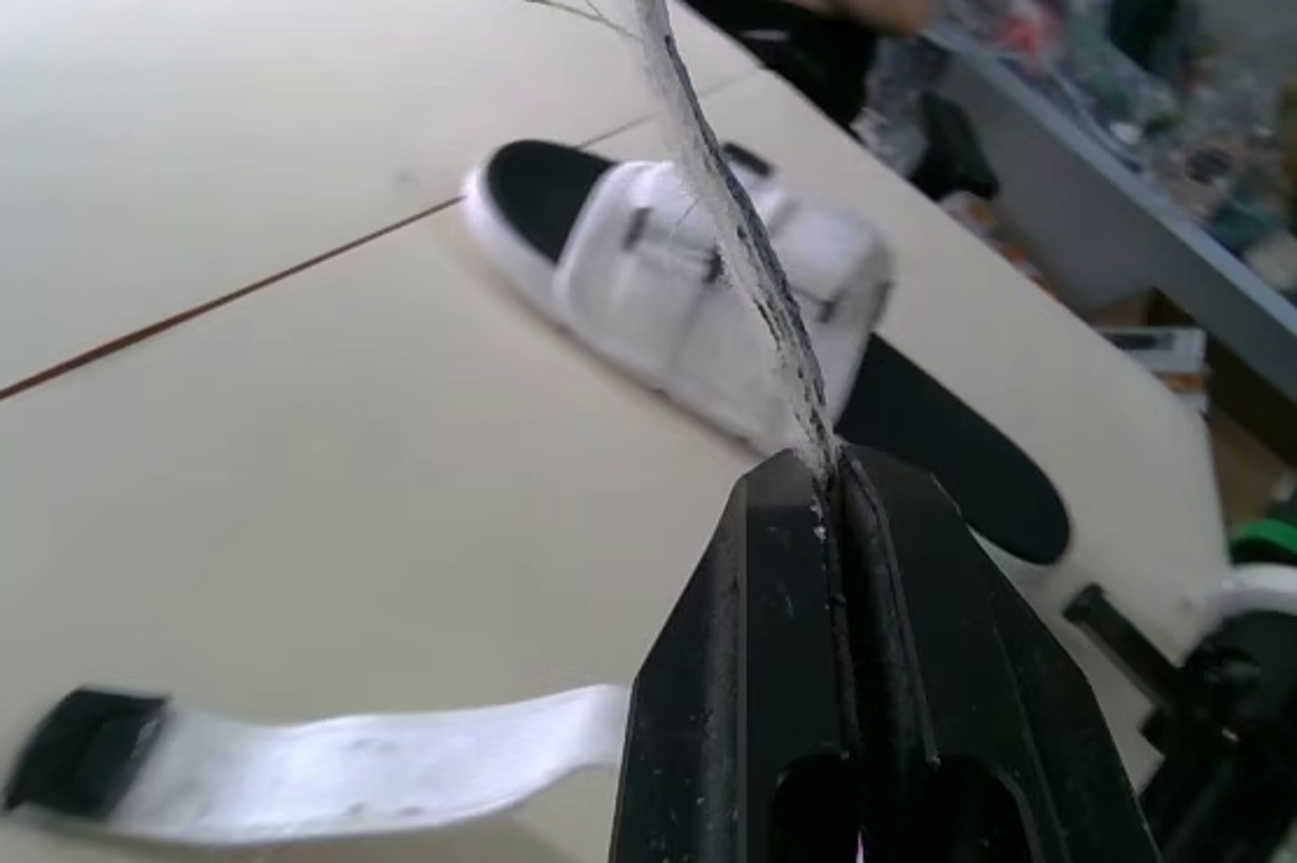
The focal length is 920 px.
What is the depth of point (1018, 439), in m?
0.405
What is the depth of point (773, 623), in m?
0.066
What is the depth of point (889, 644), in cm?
6.5
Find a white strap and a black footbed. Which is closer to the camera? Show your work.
White strap: at (220, 780), depth ≈ 15.3 cm
Black footbed: at (1029, 516), depth ≈ 34.0 cm
Compare the depths: 15.3 < 34.0
Closer to the camera: white strap
